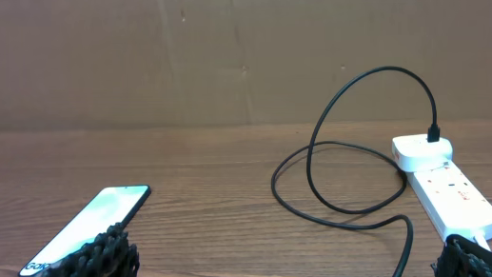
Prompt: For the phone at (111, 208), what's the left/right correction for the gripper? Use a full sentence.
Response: The horizontal offset in the image from the tool tip to the phone at (111, 208) is 9.5 in left.

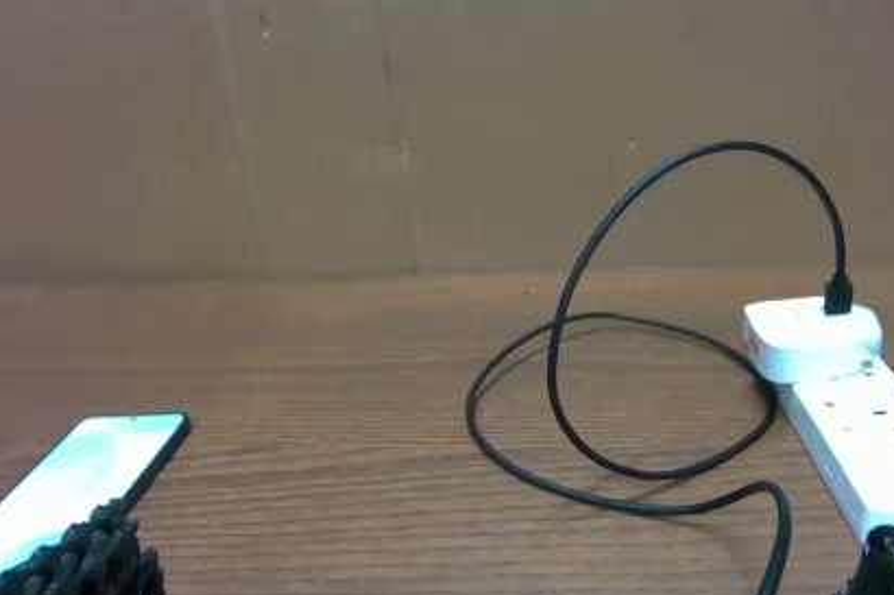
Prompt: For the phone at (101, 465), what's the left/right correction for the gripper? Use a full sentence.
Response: The horizontal offset in the image from the tool tip to the phone at (101, 465) is 9.6 in left.

